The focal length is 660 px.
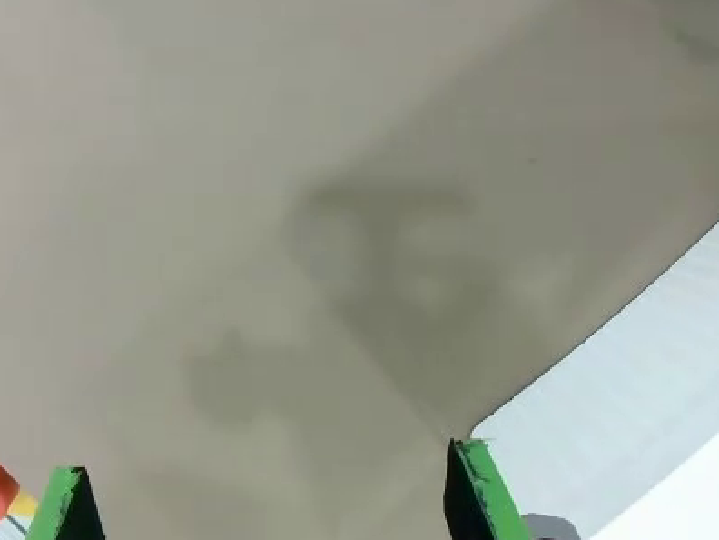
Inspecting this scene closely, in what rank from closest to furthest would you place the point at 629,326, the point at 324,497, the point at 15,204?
1. the point at 15,204
2. the point at 629,326
3. the point at 324,497

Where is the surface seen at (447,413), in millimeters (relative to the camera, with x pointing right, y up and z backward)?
(48, -77, -349)

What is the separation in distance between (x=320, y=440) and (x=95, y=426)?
0.123m

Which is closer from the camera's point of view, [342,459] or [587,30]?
[587,30]

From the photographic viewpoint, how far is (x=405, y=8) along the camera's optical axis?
30.4cm

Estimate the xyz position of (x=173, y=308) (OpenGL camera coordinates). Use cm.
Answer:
(-9.3, -1.9, -32.2)

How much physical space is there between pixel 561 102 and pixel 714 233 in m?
0.118

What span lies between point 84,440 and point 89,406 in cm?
2.2

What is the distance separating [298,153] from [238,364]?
0.111 metres

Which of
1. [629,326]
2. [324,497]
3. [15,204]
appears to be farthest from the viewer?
[324,497]

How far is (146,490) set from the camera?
1.118 ft

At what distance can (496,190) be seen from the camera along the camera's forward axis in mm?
327

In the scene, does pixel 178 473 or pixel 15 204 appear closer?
pixel 15 204

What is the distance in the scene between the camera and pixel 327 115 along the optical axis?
31.1 cm

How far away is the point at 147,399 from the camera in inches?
13.01

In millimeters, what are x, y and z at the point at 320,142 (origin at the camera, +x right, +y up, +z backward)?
(-18, 61, -313)

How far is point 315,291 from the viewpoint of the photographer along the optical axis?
32.8cm

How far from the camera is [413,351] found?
340mm

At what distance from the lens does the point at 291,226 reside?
32.0 cm

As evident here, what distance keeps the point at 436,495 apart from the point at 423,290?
0.120m

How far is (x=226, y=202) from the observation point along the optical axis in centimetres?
31.4

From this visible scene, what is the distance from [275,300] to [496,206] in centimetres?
12.1
